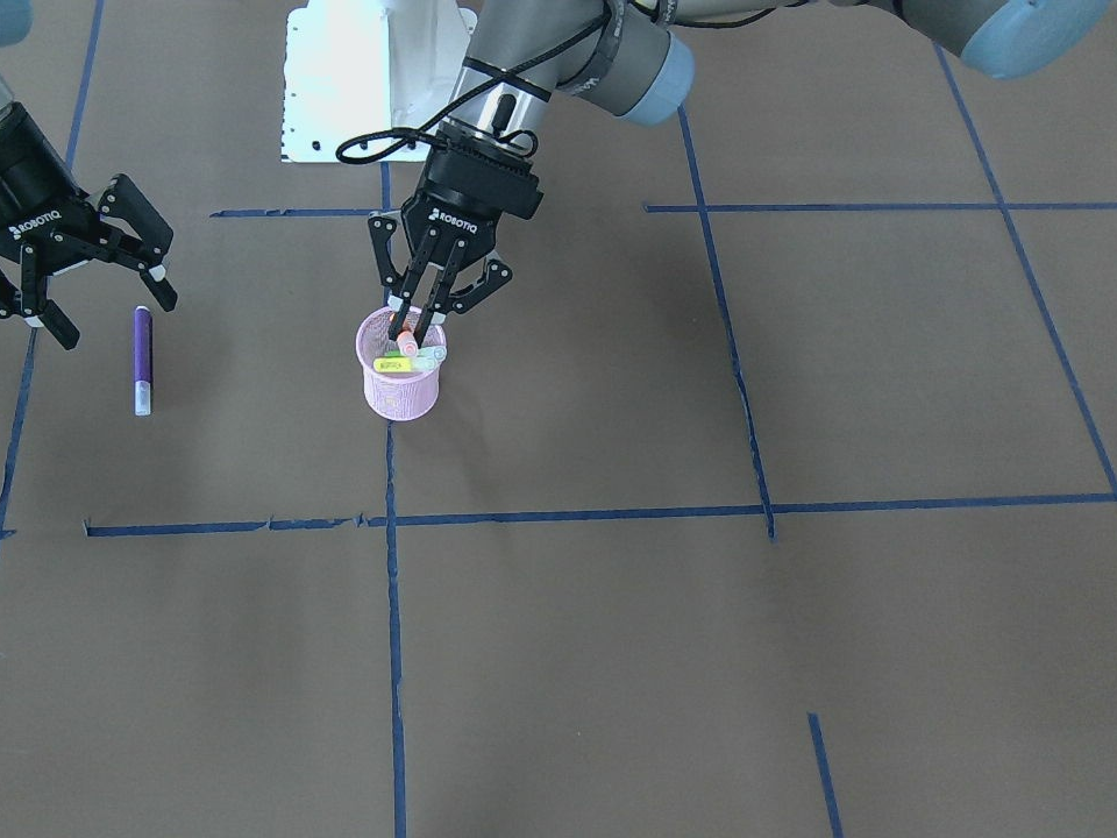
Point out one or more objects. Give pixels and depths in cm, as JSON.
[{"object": "purple highlighter pen", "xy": [143, 345], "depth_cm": 89.5}]
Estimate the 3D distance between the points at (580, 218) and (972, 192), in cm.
53.0
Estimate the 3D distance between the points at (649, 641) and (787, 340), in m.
0.402
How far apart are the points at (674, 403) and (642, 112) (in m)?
0.343
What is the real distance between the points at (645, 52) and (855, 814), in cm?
69.6
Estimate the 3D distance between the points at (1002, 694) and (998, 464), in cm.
25.2
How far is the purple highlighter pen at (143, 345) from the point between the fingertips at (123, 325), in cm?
26.1
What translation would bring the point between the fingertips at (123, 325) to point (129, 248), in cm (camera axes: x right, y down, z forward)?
1.8, -5.4, -3.4
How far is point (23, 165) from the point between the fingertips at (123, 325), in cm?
14.6
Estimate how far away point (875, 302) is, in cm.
97.0
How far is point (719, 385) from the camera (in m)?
0.919
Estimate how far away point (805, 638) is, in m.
0.806
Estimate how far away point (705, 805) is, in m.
0.735
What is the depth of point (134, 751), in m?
0.737
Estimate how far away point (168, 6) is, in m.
1.121
